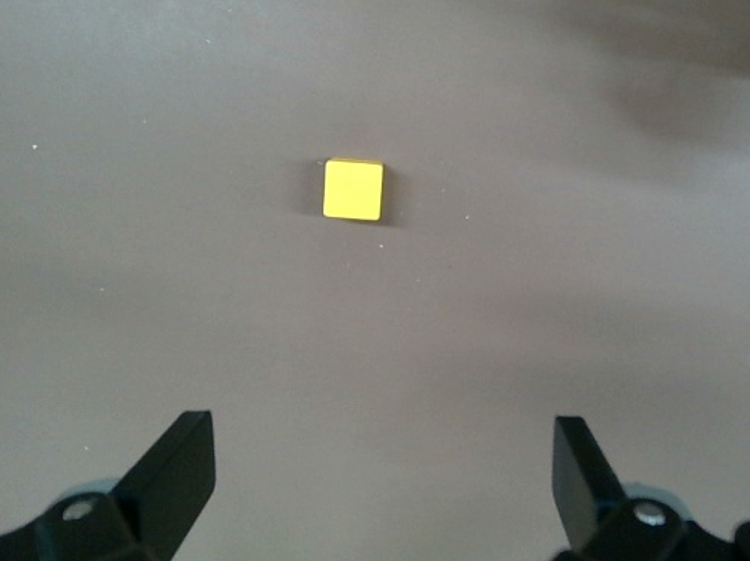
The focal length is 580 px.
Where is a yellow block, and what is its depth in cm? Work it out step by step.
Pixel: (352, 180)
Endpoints: (351, 219), (354, 161)
Size in pixels = √((354 − 351)² + (219 − 161)²) = 58 px
Actual size ≈ 5.1 cm
Depth = focal length × actual size / size in pixels = 580 × 5.1 / 58 = 51.0 cm
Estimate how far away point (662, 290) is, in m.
0.59
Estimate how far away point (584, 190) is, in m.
0.57
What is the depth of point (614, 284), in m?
0.59
